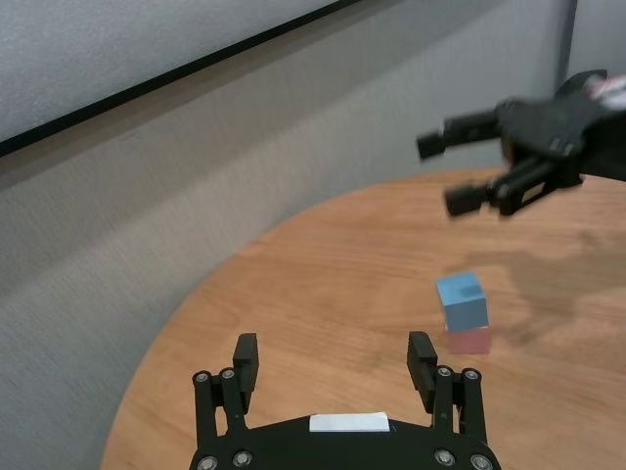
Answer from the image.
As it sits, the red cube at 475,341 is 1.0 in tall.
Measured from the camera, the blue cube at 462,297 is 11.0 in away.
